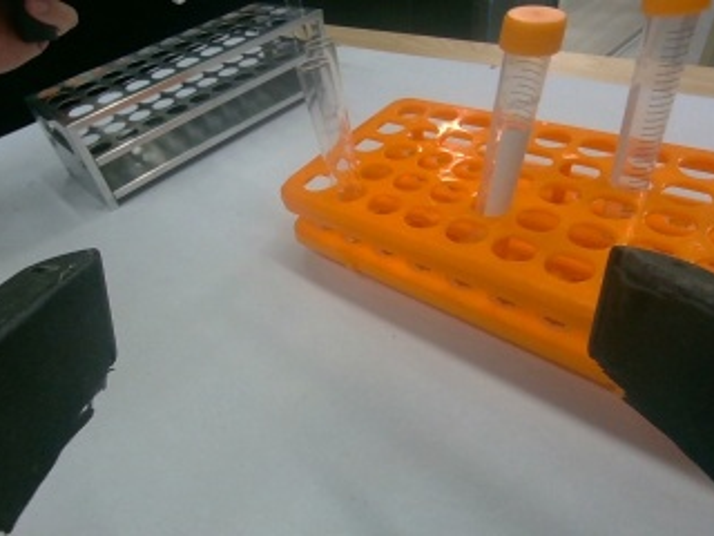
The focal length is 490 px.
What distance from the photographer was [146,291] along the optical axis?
0.291m

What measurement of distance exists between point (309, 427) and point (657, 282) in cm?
16.5

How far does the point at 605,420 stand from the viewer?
20.0 centimetres

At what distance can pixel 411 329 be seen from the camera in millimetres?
246

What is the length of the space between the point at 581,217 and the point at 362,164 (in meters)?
0.116

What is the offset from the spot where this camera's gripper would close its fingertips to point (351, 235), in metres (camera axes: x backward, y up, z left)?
(-0.137, 0.023, 0.003)

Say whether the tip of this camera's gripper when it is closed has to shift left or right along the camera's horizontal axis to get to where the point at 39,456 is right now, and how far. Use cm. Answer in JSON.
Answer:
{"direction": "left", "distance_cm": 4.4}

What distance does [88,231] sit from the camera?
34.9 cm

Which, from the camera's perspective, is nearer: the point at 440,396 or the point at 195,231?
the point at 440,396

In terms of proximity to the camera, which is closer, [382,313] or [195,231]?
[382,313]

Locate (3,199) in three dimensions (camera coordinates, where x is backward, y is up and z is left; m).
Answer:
(-0.404, 0.061, 0.315)

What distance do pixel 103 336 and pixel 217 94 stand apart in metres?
0.358

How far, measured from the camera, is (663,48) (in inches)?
7.44

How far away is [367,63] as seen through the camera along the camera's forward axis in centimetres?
51.5

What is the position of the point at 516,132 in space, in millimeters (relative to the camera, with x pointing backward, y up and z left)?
(-197, 53, -62)

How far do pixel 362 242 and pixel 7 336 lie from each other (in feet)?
0.666

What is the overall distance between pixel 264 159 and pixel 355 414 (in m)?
0.248

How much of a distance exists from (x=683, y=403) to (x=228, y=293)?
0.789ft

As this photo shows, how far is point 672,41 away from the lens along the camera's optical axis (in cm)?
18.7

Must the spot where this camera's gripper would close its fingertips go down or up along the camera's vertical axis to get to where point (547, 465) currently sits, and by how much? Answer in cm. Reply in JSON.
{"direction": "down", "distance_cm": 6.8}

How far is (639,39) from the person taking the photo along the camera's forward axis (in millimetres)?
2155

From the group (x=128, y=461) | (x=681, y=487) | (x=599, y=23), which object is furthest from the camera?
(x=599, y=23)

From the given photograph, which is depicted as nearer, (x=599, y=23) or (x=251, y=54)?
(x=251, y=54)

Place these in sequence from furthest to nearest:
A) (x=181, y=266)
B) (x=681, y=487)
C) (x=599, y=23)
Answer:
(x=599, y=23), (x=181, y=266), (x=681, y=487)

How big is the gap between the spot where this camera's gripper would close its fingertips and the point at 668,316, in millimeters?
60

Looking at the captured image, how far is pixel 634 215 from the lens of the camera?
214 millimetres

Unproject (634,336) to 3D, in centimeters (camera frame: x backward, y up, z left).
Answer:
(-8.1, -1.1, -4.4)
